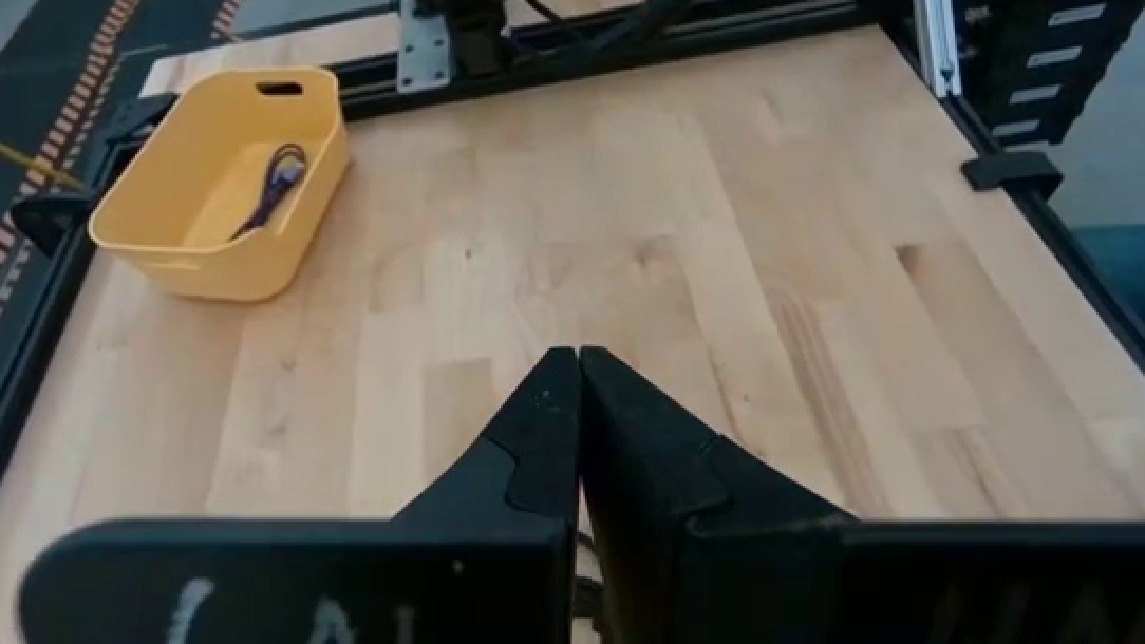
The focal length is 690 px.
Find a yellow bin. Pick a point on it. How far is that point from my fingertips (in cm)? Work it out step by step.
Where the fingertips would meet: pixel (575, 389), depth: about 11.0 cm
Yellow bin: pixel (180, 201), depth: about 57.3 cm
Forward = object depth - fingertip depth = 57.3 - 11.0 = 46.3 cm
Right of the fingertips: about -28.9 cm
Down from the fingertips: about -7.7 cm
Distance = sqrt(forward^2 + right^2 + down^2) = sqrt(46.3^2 + (-28.9)^2 + (-7.7)^2) = 55.1 cm
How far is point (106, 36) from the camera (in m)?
2.528
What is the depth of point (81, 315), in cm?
54.7
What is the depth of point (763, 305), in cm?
44.6
